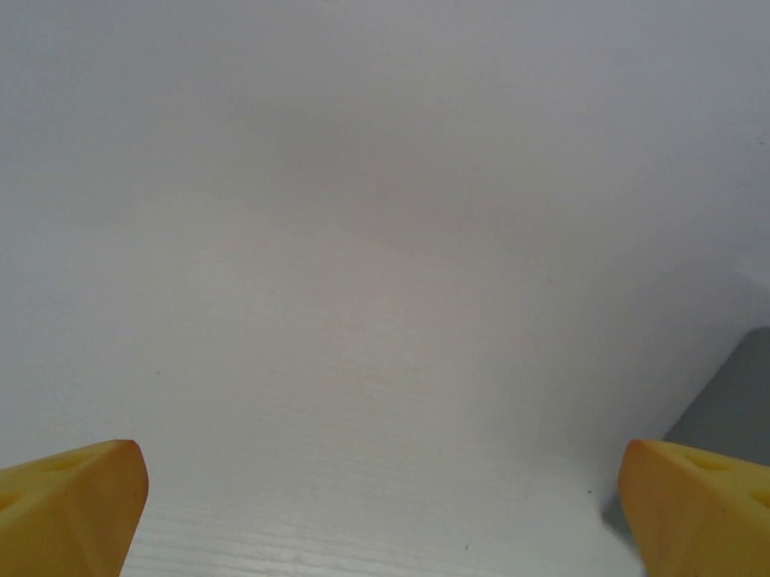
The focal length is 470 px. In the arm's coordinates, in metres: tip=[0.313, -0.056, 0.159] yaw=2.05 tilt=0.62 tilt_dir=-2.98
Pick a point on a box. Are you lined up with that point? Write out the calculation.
Box: pixel (736, 390)
Spot straight below the gripper: (328, 397)
Offset right in the picture ≈ 0.222 m
Offset up in the picture ≈ 0.000 m
Picture right, in the arm's axes = (cos(yaw), sin(yaw)) = (cos(2.05), sin(2.05)) = (-0.461, 0.887)
Picture up, in the arm's axes = (-sin(yaw), cos(yaw)) = (-0.887, -0.461)
Move = offset right × picture right + offset up × picture up = 0.222 × (-0.461, 0.887) + 0.000 × (-0.887, -0.461) = (-0.102, 0.197) m
Target = tip + move = (0.313, -0.056) + (-0.102, 0.197) = (0.211, 0.141) m
Length of the move = √((-0.102)² + 0.197²) = 0.222 m
Lined up (within 0.02 m)? 0.222 ≥ 0.02, so no
